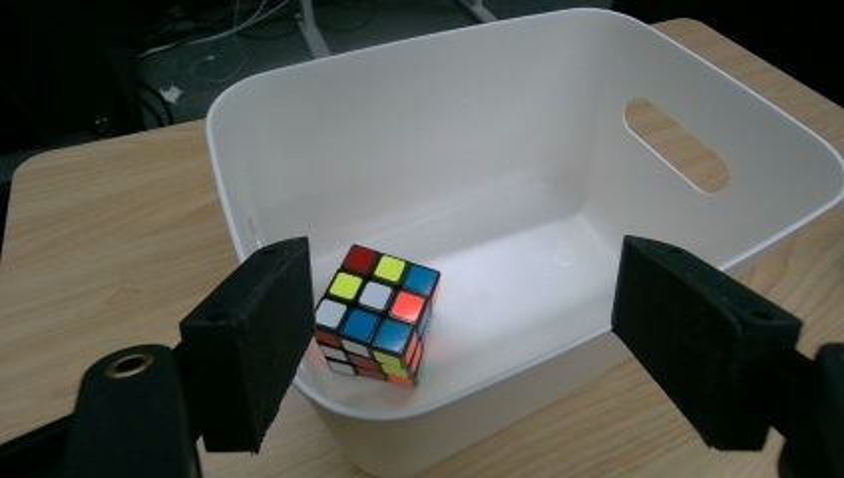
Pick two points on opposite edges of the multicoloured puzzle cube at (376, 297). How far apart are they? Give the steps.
Actual size ~ 7.3 cm
Opposite edges: (360, 374), (386, 256)
Size in pixels = sqrt((386 - 360)**2 + (374 - 256)**2) = 121 px
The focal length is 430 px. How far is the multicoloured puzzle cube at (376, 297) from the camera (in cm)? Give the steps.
Distance from the camera = focal length * actual size / size in pixels = 430 * 7.3 / 121 = 25.9 cm
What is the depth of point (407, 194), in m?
0.328
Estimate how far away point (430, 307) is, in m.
0.250
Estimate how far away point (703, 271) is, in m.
0.081
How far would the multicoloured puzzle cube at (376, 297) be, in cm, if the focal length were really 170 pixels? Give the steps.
Distance from the camera = focal length * actual size / size in pixels = 170 * 7.3 / 121 = 10.3 cm
